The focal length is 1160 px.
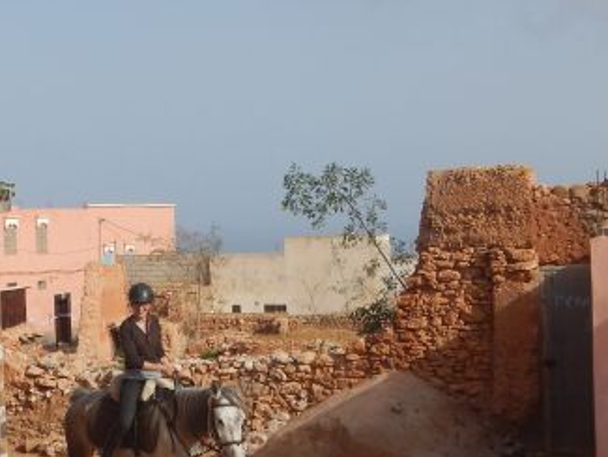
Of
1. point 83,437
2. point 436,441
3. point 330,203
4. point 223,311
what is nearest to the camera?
point 83,437

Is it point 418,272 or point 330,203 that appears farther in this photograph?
point 330,203

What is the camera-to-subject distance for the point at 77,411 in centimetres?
1028

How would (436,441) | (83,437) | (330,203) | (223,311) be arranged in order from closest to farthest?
(83,437), (436,441), (330,203), (223,311)

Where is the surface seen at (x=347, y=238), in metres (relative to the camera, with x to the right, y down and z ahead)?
(0.89, 0.22, 24.39)

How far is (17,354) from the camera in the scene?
18.9 m

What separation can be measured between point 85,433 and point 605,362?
5.30 metres

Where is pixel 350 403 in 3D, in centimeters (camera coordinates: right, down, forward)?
(61, 229, 1514)

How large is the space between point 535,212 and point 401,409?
121 inches

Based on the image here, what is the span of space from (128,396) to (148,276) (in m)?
28.2

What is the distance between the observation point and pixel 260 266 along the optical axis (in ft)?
125

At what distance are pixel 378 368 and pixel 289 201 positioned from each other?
6.91 metres

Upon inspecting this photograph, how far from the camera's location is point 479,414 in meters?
15.3

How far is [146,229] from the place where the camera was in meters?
46.8

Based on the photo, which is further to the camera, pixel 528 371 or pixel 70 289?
pixel 70 289

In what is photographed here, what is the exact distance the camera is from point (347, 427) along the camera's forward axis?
14575 millimetres

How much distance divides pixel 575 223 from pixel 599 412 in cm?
384

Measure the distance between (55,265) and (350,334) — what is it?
1414 centimetres

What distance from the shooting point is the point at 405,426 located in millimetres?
14599

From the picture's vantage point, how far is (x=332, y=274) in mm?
38158

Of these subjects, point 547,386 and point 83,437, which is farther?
point 547,386

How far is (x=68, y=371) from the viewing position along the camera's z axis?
17275mm

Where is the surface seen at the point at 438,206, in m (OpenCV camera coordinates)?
(1.77, -0.28, 15.61)
